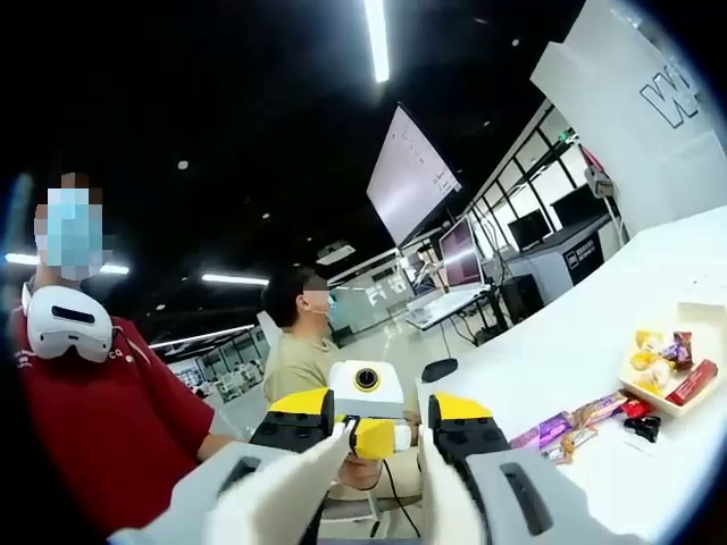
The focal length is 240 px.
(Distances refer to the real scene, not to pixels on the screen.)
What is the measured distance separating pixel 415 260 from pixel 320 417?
4433mm

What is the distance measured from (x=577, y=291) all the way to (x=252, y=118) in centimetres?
227.1

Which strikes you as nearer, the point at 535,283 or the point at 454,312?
the point at 454,312

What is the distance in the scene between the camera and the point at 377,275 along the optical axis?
4.580m

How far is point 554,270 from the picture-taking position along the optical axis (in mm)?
1829

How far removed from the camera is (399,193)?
0.909 metres

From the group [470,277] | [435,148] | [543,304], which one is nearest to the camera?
[435,148]

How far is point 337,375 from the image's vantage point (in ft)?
0.790

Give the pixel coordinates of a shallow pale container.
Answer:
[670, 370]

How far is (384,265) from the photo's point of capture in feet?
14.975

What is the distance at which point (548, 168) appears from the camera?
111.09 inches

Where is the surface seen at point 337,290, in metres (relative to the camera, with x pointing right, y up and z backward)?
(-0.790, -0.085, -4.720)

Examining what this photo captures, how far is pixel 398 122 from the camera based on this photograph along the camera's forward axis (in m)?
0.666

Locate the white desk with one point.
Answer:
(591,329)

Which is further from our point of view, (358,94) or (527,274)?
(527,274)

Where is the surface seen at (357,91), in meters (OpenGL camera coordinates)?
(-0.179, 1.696, -1.575)

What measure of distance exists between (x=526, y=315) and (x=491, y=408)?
2.468 meters

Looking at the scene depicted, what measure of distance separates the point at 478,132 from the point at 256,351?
5.743m

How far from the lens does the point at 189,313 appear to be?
3.490 meters
